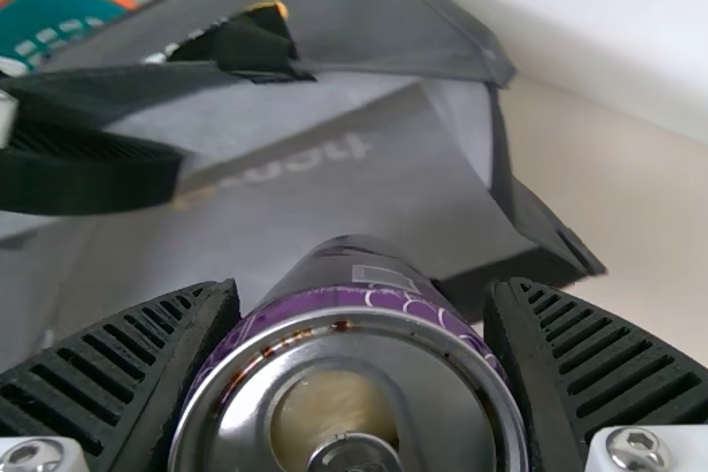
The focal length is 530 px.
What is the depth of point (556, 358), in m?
0.09
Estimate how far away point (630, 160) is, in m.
0.44
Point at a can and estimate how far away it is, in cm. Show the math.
Position in the image: (347, 449)
Edge pixels: (186, 410), (517, 410)
Apparent size = 517 - 186 = 331 px
True size ≈ 5.0 cm
Depth = focal length * true size / apparent size = 530 * 5.0 / 331 = 8.0 cm
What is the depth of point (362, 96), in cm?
24.5
